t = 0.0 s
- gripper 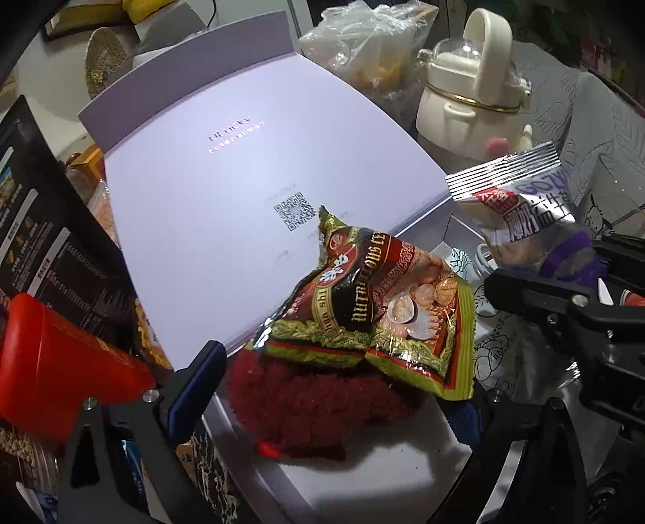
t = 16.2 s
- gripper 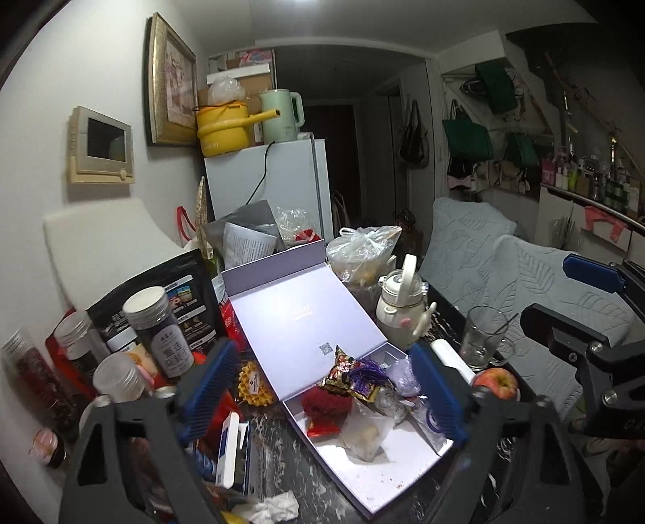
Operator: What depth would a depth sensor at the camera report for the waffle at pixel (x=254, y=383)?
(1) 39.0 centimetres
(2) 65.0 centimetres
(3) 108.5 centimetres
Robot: 1
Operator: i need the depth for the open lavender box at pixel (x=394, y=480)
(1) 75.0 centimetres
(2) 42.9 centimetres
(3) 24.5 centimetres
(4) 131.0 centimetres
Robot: 3
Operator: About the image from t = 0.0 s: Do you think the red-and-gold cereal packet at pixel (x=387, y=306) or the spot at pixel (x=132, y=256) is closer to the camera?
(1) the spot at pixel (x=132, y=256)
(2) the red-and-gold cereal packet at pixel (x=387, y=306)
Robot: 2
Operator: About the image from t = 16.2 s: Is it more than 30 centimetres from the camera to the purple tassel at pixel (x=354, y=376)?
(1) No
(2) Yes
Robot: 2
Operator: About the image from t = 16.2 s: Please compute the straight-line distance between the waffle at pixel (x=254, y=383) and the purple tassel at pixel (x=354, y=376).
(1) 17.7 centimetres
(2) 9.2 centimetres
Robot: 1
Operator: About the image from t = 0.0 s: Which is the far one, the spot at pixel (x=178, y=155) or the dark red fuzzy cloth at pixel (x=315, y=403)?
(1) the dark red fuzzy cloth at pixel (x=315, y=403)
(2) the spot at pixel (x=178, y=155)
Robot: 2
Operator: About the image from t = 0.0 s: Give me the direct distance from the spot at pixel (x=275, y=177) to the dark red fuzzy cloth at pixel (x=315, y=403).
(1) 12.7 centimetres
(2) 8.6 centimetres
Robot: 1
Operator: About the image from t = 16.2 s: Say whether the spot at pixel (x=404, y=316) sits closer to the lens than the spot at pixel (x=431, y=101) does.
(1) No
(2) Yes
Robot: 2
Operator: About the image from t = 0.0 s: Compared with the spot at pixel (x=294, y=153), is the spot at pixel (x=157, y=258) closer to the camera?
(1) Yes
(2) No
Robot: 1
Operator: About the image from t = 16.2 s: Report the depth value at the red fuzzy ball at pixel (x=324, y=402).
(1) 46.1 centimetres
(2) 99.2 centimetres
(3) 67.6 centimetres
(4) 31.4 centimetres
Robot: 4
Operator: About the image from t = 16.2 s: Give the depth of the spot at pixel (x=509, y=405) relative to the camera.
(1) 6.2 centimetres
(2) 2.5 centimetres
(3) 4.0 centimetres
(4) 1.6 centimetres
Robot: 1
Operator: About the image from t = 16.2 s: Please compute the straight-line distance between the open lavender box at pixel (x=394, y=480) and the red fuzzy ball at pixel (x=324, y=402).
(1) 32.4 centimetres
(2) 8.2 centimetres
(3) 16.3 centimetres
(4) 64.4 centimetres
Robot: 3
